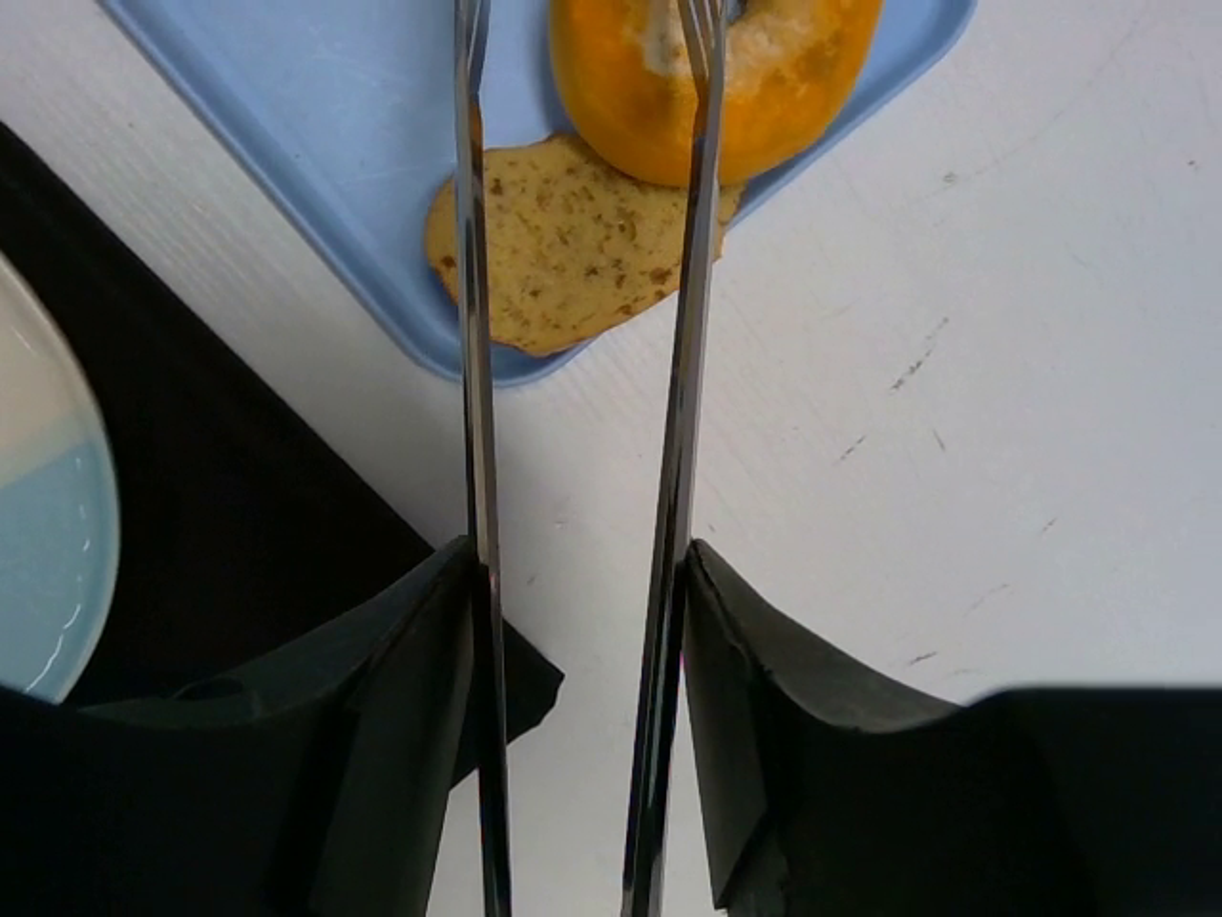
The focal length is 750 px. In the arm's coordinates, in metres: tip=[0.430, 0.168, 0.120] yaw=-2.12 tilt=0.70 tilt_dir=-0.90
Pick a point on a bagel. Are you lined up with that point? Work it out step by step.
Bagel: at (795, 52)
Where the gripper would land if it went straight down: (505, 446)
Error right in the image ≈ 0.069 m
Error up in the image ≈ 0.111 m
Image right, in the arm's axes = (cos(yaw), sin(yaw)) = (cos(-2.12), sin(-2.12)) = (-0.522, -0.853)
Image up, in the arm's axes = (-sin(yaw), cos(yaw)) = (0.853, -0.522)
Move = error right * image right + error up * image up = 0.069 * (-0.522, -0.853) + 0.111 * (0.853, -0.522) = (0.059, -0.117) m
Goal = tip + move = (0.430, 0.168) + (0.059, -0.117) = (0.489, 0.051) m
Length of the move = sqrt(0.059^2 + (-0.117)^2) = 0.131 m
Lined up (within 0.02 m)? 0.131 >= 0.02, so no
